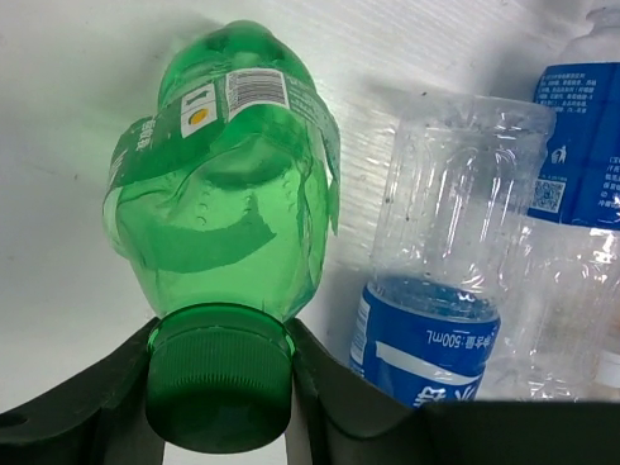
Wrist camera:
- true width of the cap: 1.1 inches
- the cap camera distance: 3.8 inches
